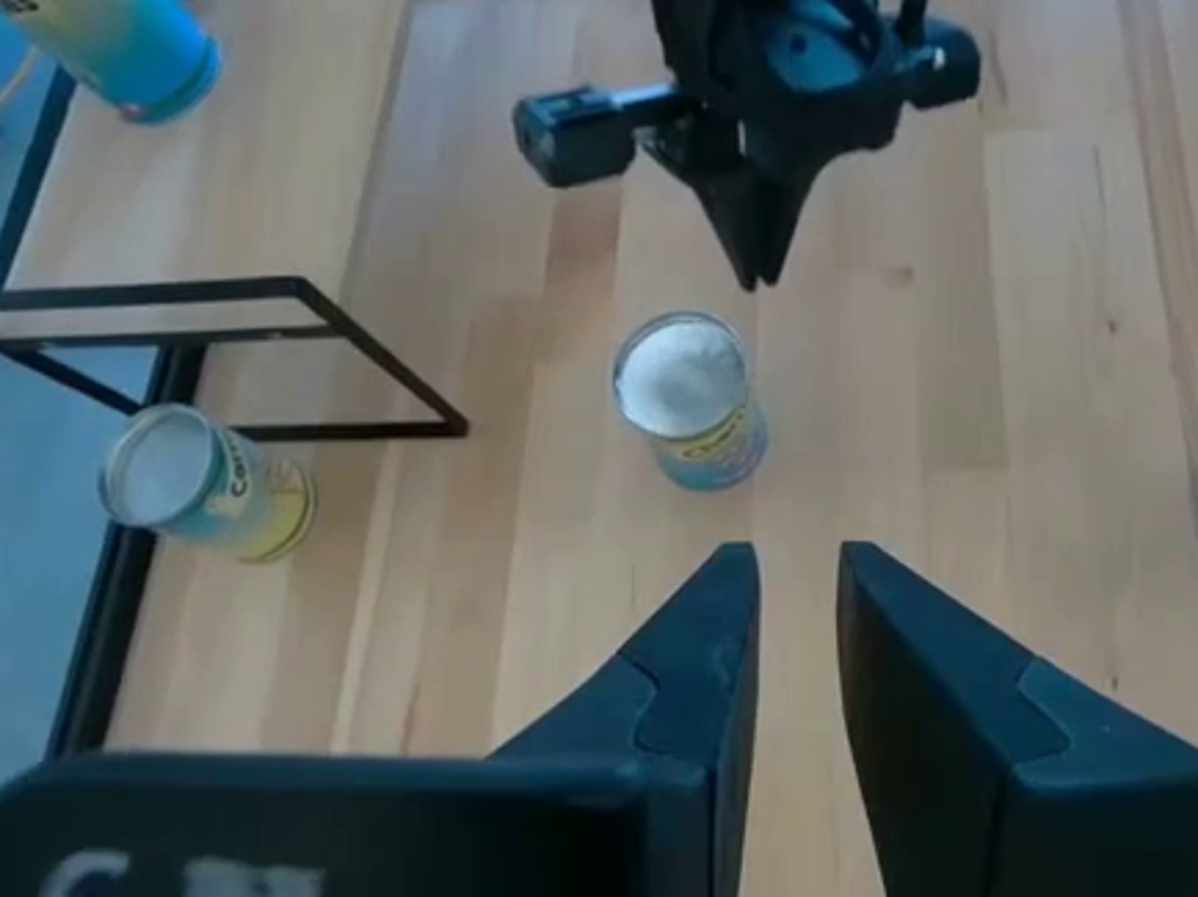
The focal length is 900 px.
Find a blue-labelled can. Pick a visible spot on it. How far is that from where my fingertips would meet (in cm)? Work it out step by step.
Where the fingertips would meet: pixel (791, 584), depth: about 11.0 cm
Blue-labelled can: pixel (194, 487), depth: about 46.5 cm
Forward = object depth - fingertip depth = 46.5 - 11.0 = 35.5 cm
Right of the fingertips: about -27.9 cm
Down from the fingertips: about 1.2 cm
Total distance = sqrt(forward^2 + right^2 + down^2) = sqrt(35.5^2 + (-27.9)^2 + 1.2^2) = 45.2 cm
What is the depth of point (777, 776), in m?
0.458
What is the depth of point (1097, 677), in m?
0.450
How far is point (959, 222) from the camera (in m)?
0.553
